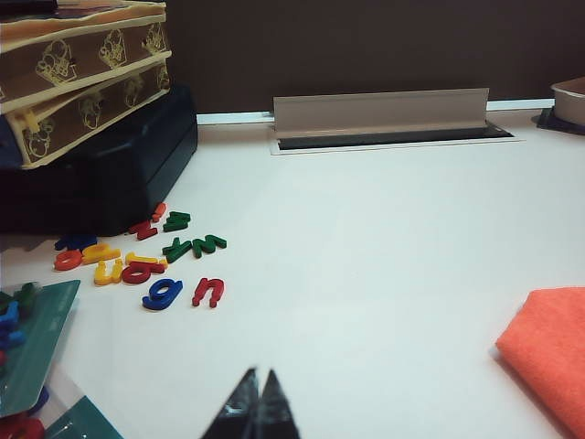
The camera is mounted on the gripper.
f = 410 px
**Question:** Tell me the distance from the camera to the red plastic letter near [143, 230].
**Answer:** 42.1 centimeters

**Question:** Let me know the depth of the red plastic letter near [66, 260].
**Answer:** 38.5 centimeters

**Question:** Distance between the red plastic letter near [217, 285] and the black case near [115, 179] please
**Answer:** 14.9 centimeters

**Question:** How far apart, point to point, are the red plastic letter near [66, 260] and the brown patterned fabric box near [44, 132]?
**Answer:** 11.6 centimeters

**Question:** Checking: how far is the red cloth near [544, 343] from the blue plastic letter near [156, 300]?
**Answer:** 28.1 centimeters

